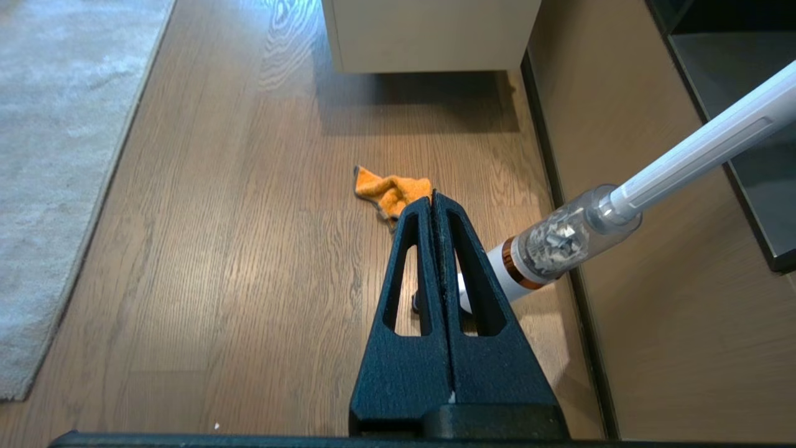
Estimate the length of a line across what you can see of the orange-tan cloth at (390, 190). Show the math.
True span ≈ 8.5 cm
Opposite edges: (385, 220), (394, 175)
Span in pixels = sqrt((394 - 385)^2 + (220 - 175)^2) = 46 px
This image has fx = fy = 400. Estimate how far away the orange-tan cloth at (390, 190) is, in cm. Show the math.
Depth = focal length * true span / span in pixels = 400 * 8.5 / 46 = 73.9 cm
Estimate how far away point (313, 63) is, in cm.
97.1
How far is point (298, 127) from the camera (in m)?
0.876
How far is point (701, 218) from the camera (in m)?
0.404
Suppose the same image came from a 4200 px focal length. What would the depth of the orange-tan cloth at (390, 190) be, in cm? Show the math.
Depth = focal length * true span / span in pixels = 4200 * 8.5 / 46 = 776.1 cm
